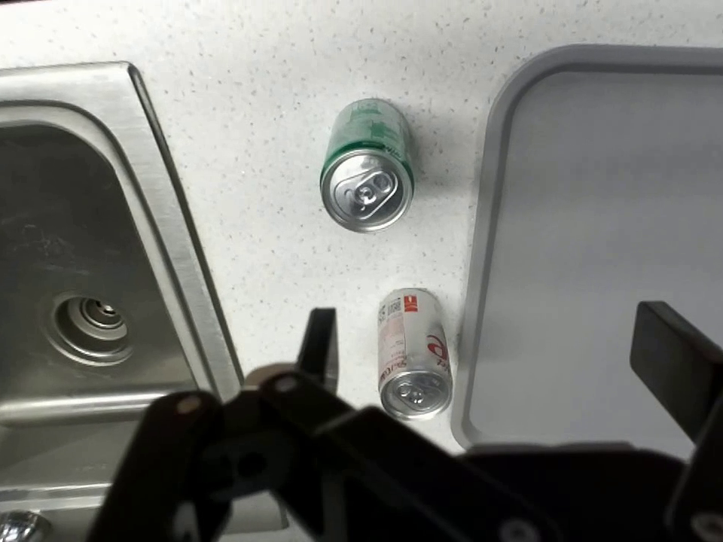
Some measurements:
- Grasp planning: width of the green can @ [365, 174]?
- 50 millimeters.
